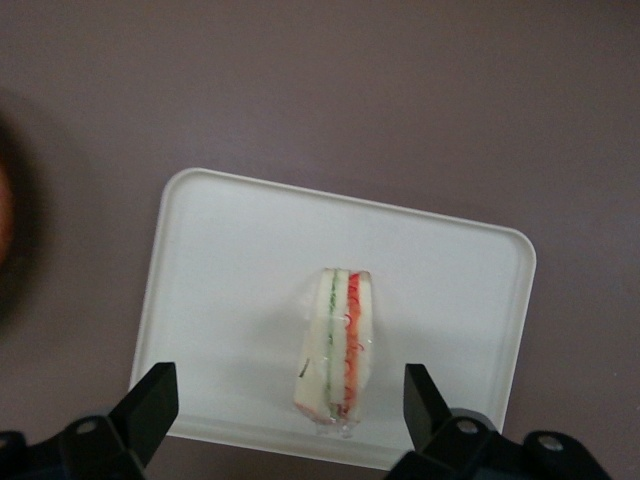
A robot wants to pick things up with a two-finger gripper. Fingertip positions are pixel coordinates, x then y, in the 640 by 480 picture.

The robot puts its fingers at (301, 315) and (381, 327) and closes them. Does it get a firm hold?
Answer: Yes

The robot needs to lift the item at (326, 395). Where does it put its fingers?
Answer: [[297, 339], [380, 355]]

